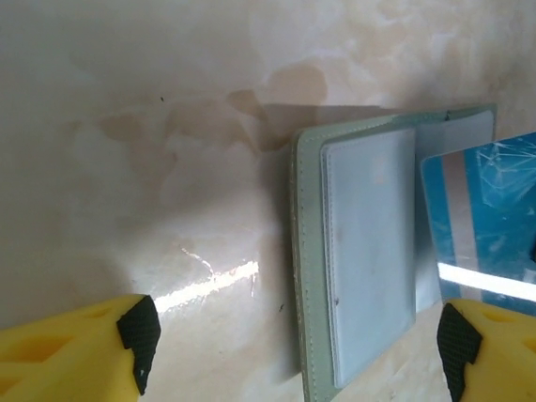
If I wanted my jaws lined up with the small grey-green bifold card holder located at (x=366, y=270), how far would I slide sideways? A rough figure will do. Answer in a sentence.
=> It comes to 28 mm right.
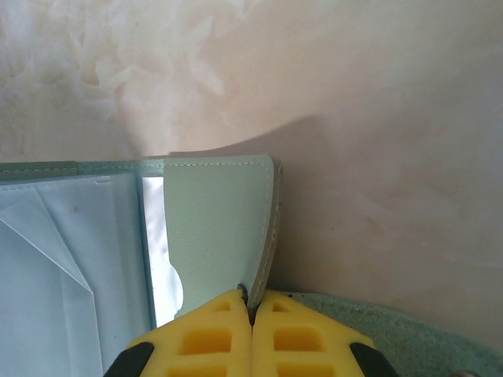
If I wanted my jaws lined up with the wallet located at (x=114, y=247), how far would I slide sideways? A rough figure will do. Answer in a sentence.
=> It comes to 57 mm left.
